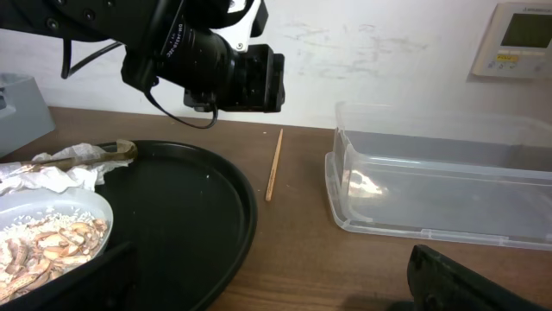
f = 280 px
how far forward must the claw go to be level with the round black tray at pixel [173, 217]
214 millimeters.
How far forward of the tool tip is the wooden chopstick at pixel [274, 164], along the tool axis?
357 millimeters.
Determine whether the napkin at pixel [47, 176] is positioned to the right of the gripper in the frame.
No.
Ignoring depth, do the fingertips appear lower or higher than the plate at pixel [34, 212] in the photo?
In the photo, the fingertips appear lower than the plate at pixel [34, 212].
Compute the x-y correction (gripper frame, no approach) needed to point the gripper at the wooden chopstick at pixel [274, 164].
Left: 1 millimeter; down: 143 millimeters.
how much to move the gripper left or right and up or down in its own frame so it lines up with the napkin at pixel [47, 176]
It's 286 millimeters left and 99 millimeters down in the gripper's frame.
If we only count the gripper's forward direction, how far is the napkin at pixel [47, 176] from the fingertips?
232 millimeters.
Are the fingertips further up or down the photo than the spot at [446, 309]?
In the photo, the fingertips appear further up.
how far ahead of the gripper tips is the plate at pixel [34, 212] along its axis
189 millimeters.
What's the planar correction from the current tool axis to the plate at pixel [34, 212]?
To center the plate at pixel [34, 212] on the tool axis, the gripper moves 276 millimeters left and 122 millimeters down.
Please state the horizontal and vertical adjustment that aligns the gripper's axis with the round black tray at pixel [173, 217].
Move 127 millimeters left and 146 millimeters down.
